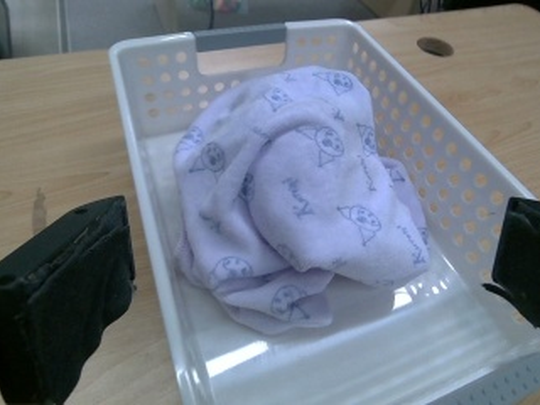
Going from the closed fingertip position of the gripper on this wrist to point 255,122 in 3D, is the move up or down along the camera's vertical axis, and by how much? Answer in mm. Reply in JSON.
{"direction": "up", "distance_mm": 55}

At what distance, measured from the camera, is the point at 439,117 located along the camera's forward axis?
0.836 feet

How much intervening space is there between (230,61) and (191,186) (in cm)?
24.0

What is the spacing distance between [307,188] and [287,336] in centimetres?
9.5

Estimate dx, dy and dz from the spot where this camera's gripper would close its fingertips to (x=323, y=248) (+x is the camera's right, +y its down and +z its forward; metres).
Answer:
(0.017, 0.017, 0.077)

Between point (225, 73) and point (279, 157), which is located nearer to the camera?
point (279, 157)

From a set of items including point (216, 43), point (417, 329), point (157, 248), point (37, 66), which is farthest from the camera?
point (37, 66)

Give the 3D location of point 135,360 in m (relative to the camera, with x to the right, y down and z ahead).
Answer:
(-0.078, 0.092, 0.213)

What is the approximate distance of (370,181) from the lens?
22.8cm

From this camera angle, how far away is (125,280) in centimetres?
8.3

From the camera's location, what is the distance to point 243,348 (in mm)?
221

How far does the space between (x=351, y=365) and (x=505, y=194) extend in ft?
0.457

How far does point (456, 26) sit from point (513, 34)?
8.7 cm

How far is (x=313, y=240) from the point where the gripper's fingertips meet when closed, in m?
0.080

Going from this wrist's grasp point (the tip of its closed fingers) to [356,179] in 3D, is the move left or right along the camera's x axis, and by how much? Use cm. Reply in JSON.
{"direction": "right", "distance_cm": 4.1}

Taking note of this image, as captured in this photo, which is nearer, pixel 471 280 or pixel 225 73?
pixel 471 280

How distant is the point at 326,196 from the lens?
202 mm

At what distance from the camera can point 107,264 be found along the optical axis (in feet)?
0.246

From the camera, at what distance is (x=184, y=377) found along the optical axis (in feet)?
0.443

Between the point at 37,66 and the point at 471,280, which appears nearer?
the point at 471,280

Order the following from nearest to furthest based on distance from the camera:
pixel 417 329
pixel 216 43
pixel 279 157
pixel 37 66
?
pixel 279 157, pixel 417 329, pixel 216 43, pixel 37 66

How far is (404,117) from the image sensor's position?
28.7 centimetres

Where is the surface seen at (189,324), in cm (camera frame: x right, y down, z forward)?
(-4.9, 7.5, 22.6)

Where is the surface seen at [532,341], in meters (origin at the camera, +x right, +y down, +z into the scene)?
(0.155, 0.082, 0.212)

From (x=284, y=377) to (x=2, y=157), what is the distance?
11.08 inches

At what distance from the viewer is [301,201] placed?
0.655ft

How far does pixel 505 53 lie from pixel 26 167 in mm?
583
